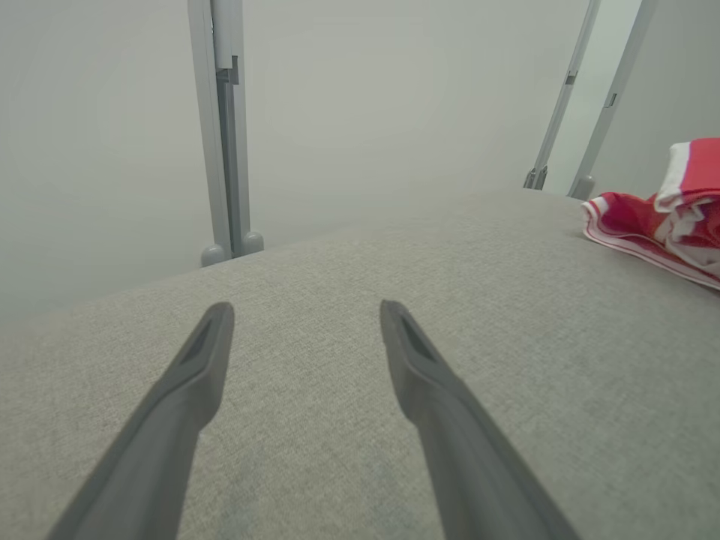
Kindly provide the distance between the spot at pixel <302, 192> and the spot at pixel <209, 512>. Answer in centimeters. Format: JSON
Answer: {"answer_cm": 59.2}
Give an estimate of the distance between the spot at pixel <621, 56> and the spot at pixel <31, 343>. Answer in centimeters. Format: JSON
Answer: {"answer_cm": 130.1}
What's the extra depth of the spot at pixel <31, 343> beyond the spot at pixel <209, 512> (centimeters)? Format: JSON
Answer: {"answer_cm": 6.5}
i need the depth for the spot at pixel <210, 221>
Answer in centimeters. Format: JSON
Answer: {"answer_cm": 55.4}
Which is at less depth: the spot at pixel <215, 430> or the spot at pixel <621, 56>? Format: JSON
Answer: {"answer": "spot at pixel <215, 430>"}
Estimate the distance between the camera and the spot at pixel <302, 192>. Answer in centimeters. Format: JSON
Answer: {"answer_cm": 66.2}
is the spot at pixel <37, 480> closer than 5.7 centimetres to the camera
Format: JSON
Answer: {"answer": false}
